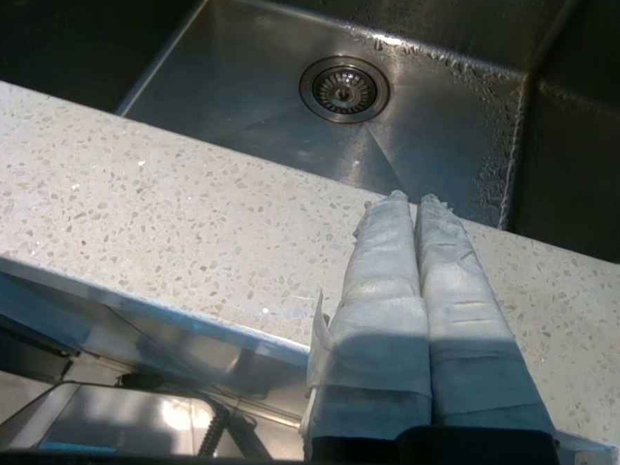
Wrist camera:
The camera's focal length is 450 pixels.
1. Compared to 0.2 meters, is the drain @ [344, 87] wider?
No
